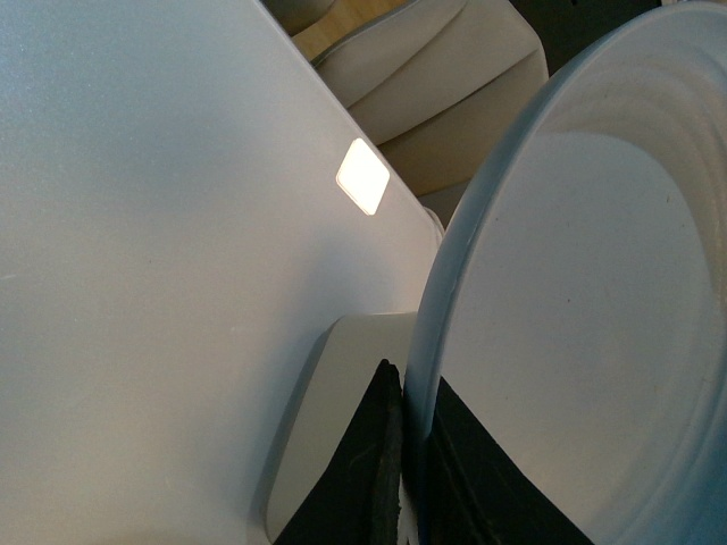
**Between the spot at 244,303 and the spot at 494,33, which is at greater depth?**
The spot at 494,33.

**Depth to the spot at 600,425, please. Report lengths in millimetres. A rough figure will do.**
158 millimetres.

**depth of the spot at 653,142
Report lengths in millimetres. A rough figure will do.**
145 millimetres.

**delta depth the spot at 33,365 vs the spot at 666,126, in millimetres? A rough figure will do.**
172 millimetres.

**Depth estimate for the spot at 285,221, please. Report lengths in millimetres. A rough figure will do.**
502 millimetres.

